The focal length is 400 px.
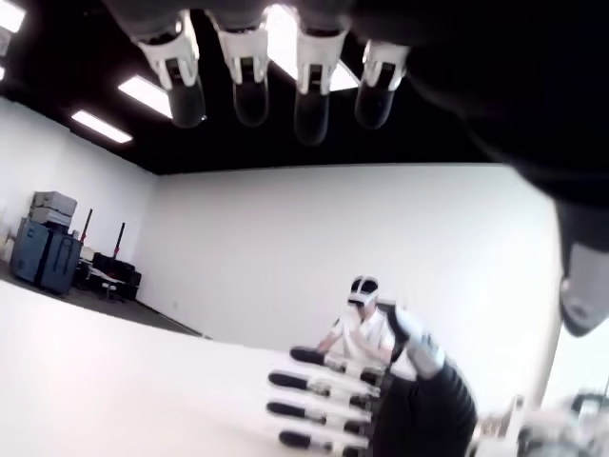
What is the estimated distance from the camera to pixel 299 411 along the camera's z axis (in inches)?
12.28

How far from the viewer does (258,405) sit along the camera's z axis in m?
0.39

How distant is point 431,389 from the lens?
9.16 inches

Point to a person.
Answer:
[366,328]

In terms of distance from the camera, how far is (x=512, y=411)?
228 millimetres

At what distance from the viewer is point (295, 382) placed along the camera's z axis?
0.32m

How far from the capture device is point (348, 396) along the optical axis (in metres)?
0.30

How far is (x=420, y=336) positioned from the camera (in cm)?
22.9

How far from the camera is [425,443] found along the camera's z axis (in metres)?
0.23
